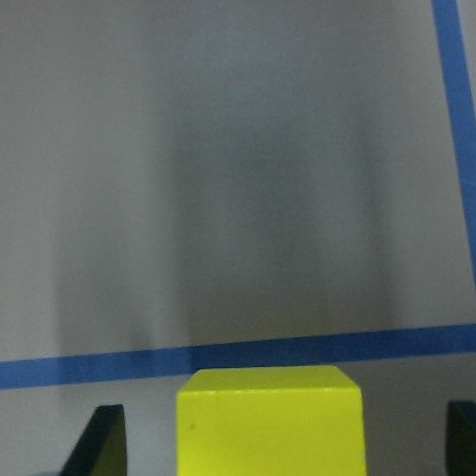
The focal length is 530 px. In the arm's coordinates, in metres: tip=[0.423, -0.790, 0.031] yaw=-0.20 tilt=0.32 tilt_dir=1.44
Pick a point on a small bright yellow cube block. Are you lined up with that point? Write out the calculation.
Small bright yellow cube block: pixel (262, 431)
Where the gripper would land: (282, 414)
Offset right in the image ≈ -0.007 m
Offset up in the image ≈ -0.001 m
Image right, in the arm's axes = (cos(yaw), sin(yaw)) = (cos(-0.20), sin(-0.20)) = (0.980, -0.199)
Image up, in the arm's axes = (-sin(yaw), cos(yaw)) = (0.199, 0.980)
Move = offset right × image right + offset up × image up = -0.007 × (0.980, -0.199) + (-0.001) × (0.199, 0.980) = (-0.007, 0.000) m
New position = tip + move = (0.423, -0.790) + (-0.007, 0.000) = (0.416, -0.790) m
Length of the move = √((-0.007)² + 0.000²) = 0.007 m
Lined up (within 0.02 m)? 0.007 < 0.02, so yes
